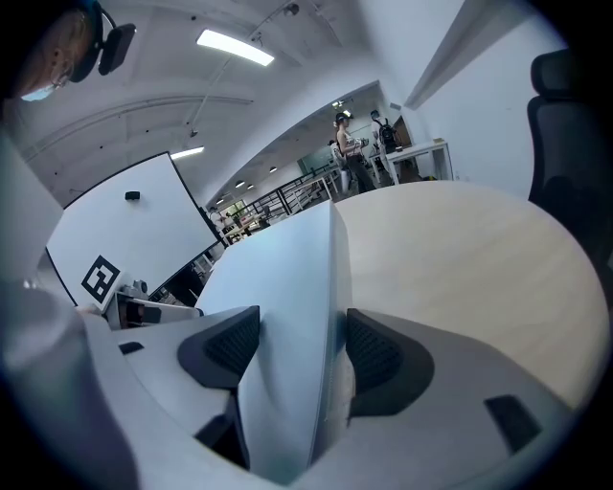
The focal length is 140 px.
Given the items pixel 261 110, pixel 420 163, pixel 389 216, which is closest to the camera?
pixel 389 216

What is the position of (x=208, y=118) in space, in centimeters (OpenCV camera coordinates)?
(-239.0, -309.7, 268.1)

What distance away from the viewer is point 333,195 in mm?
4425

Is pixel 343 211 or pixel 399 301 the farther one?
pixel 343 211

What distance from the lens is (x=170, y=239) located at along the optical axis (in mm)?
829

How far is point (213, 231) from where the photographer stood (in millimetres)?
1090

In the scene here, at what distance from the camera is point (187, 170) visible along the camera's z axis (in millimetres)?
4512

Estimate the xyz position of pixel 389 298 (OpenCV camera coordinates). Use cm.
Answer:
(13.7, 9.4, 18.9)

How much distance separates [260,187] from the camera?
16.838ft

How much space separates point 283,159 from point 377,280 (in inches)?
233.05

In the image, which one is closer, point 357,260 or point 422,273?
point 422,273

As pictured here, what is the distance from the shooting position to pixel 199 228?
39.71 inches

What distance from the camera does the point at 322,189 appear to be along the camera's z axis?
5.08 m

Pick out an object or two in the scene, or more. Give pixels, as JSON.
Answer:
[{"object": "folder", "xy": [287, 278]}, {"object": "tabletop", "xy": [461, 248]}]

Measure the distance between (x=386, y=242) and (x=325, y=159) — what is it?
227.27 inches

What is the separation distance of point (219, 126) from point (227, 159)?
3.595 ft

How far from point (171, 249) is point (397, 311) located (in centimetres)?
126.1

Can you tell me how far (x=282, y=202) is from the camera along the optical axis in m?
4.31
